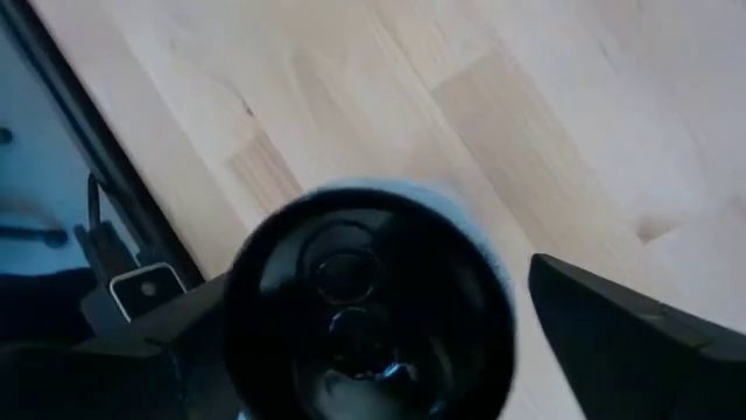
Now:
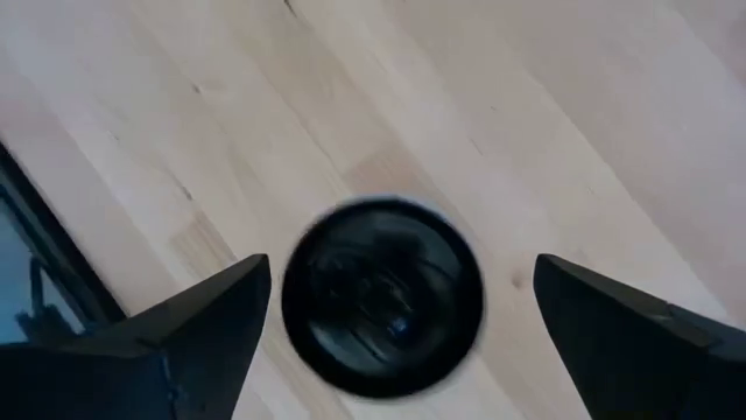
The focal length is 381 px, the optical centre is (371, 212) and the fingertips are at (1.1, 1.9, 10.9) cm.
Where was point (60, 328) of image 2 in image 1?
[116, 247]
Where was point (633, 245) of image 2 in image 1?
out of view
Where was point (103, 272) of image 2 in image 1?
[156, 191]
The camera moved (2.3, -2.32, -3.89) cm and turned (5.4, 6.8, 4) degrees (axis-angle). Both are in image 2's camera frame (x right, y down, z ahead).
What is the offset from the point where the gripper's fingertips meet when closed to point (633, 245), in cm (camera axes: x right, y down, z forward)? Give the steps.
Same point in image 1: out of view, so can't triangulate
Depth ~ 24.1 cm
Right of the camera ~ 16.8 cm
Down from the camera ~ 2.1 cm
From the fingertips = (right, down, depth) - fingertips = (16.8, 2.1, 24.1) - (1.1, 1.9, 10.9) = (15.7, 0.2, 13.2) cm
Between the fingers? no
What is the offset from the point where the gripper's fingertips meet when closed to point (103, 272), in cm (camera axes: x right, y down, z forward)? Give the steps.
Same point in image 1: (156, 191)
Lens distortion: small
Without the rotation = (156, 191) rotated by (-5.4, -6.8, -4) degrees = (92, 245)
Parallax in y = 245 - 272 = -27 px
Pixels from centre = 245 - 212 = 33 px
Depth = (focal length * move down - pixels from centre * move ahead) / parallax = (381 * (-2.32) - 33 * (-3.89)) / (-27) = (-883.92 - (-128.37)) / (-27) = -755.55 / (-27) = 28.0 cm
Right of the camera ~ -20.0 cm
Down from the camera ~ 4.5 cm
From the fingertips = (right, down, depth) - fingertips = (-20.0, 4.5, 28.0) - (1.1, 1.9, 10.9) = (-21.1, 2.6, 17.1) cm
Between the fingers? no
